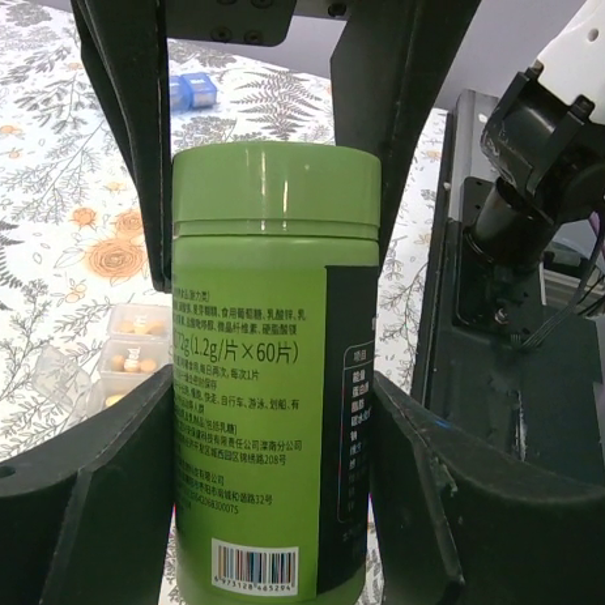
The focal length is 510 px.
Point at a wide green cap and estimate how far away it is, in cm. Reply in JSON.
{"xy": [272, 188], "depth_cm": 9.9}
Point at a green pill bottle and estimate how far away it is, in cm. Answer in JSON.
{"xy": [276, 218], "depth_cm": 10.0}
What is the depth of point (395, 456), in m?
0.103
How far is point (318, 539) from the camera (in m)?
0.109
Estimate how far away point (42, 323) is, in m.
0.344
